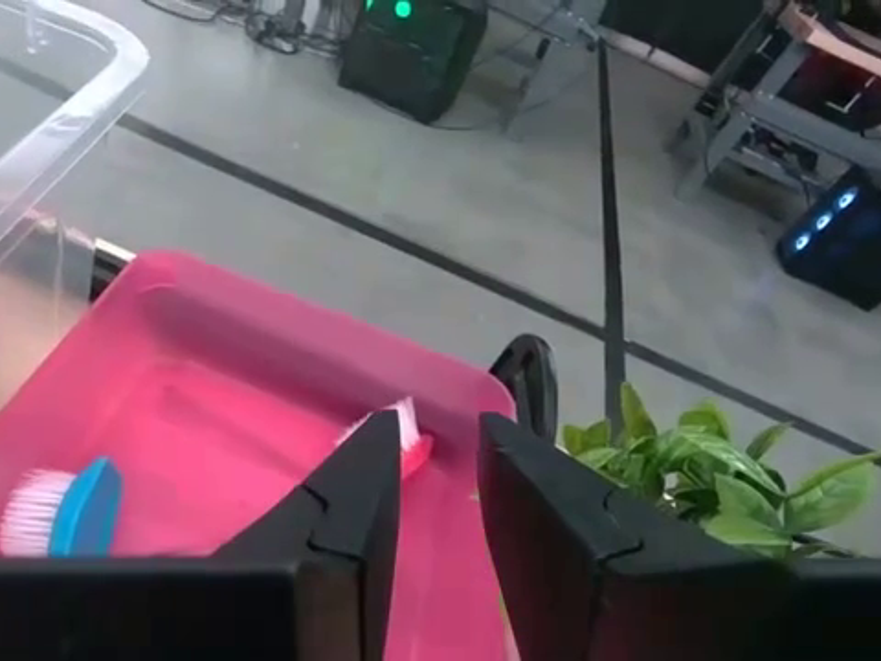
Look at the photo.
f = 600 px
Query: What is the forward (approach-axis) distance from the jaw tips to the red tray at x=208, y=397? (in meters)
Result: Approximately 0.185 m.
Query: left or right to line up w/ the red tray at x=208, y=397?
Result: Left.
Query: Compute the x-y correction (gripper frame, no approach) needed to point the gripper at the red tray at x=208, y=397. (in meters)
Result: Left by 0.101 m, then down by 0.085 m.
